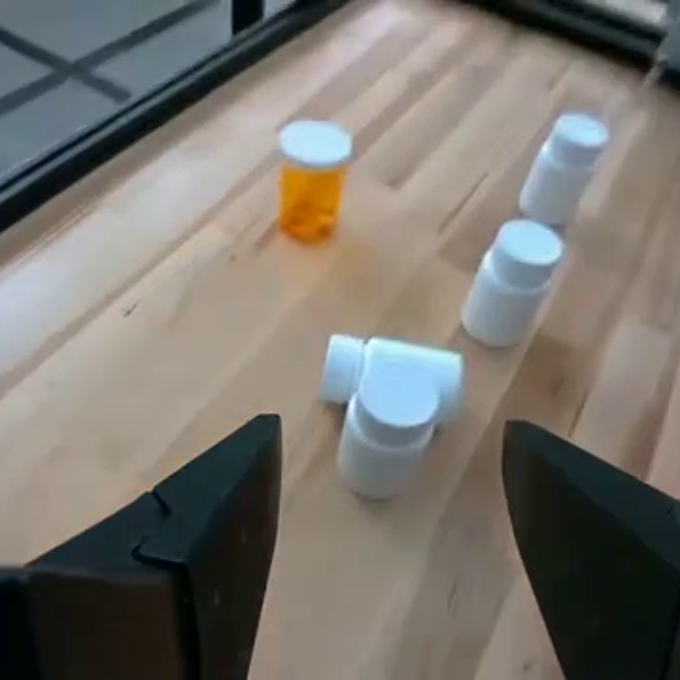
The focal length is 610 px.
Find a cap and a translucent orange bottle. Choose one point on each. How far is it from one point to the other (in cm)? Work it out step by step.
Cap: at (399, 386), depth: about 26.3 cm
Translucent orange bottle: at (314, 142), depth: about 37.0 cm
Difference across the image: about 14.6 cm
Depth difference = 37.0 - 26.3 = 10.7 cm
Total distance = sqrt(difference across the image^2 + depth difference^2) = sqrt(14.6^2 + 10.7^2) = 18.1 cm
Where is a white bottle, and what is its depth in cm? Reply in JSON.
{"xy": [524, 254], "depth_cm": 32.4}
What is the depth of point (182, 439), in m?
0.31
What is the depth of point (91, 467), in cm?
29.8
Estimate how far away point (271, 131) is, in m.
0.48
